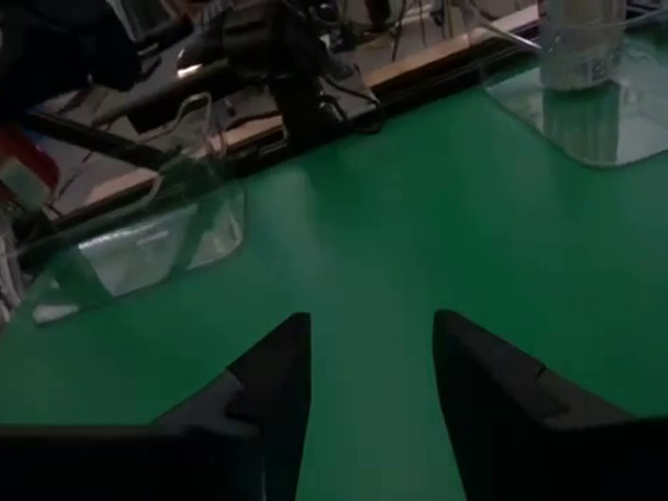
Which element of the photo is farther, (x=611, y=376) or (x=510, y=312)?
(x=510, y=312)

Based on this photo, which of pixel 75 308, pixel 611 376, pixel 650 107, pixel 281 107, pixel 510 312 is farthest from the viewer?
pixel 281 107

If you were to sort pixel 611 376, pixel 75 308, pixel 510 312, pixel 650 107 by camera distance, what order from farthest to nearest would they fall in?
pixel 75 308
pixel 650 107
pixel 510 312
pixel 611 376

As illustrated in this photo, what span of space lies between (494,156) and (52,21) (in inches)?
13.42

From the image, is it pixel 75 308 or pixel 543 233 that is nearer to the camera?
pixel 543 233

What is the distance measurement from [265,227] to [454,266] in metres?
0.196

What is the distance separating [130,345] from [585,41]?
455 mm

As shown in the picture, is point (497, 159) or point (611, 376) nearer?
point (611, 376)

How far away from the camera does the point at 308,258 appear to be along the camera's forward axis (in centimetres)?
37.5

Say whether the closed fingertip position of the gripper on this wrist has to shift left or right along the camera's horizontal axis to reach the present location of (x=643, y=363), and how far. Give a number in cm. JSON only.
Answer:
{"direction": "right", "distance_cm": 14.2}

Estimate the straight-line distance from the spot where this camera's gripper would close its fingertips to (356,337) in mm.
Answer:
187

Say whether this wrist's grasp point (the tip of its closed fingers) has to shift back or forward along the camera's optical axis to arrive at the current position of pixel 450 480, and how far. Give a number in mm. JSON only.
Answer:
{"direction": "forward", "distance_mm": 99}

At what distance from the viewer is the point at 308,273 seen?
0.360 meters

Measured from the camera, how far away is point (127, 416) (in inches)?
12.00

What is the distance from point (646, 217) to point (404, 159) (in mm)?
214

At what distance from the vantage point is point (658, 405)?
8.06 inches

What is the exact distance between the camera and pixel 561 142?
374mm

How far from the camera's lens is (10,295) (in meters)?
0.467

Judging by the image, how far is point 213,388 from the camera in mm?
67

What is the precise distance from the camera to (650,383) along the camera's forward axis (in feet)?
0.698

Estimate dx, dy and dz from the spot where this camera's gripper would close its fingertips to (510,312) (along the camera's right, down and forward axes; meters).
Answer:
(0.096, 0.018, 0.159)

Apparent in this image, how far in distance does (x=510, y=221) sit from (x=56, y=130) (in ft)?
1.494

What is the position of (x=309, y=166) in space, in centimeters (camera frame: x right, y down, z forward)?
(-2.8, -9.4, 50.3)

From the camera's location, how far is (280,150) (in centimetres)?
53.1

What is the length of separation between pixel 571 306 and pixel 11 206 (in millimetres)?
372

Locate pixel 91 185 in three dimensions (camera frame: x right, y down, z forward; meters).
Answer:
(-0.365, -0.097, 0.665)

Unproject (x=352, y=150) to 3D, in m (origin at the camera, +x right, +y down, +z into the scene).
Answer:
(0.020, -0.109, 0.496)
